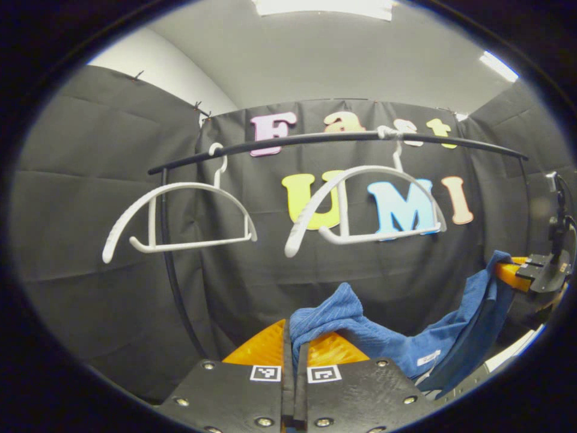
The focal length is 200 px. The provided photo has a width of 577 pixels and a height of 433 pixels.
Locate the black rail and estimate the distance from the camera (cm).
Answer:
(326,139), 27.8 cm

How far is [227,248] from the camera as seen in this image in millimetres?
915

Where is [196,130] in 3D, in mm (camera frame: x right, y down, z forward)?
(-628, -673, 1086)

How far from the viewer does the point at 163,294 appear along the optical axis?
687 mm

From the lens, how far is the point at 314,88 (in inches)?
80.36

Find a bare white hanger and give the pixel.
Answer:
(179, 216)

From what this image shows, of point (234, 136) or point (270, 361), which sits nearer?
point (270, 361)

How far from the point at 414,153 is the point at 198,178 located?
1.214 m

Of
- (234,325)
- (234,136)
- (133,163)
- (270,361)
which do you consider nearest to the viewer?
(270,361)

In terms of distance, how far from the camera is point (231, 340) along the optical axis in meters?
0.832

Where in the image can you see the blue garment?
(386,340)

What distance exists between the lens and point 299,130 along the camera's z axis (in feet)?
3.330

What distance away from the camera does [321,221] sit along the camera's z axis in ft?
2.844

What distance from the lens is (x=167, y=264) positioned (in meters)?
0.358

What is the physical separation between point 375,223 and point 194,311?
1.031 metres

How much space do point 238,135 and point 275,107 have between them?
1.079ft

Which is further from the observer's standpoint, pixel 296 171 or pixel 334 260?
pixel 296 171

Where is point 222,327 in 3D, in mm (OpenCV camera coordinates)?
(-371, 695, 852)

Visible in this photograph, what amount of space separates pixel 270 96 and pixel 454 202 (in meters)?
2.697

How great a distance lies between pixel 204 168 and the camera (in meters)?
1.022
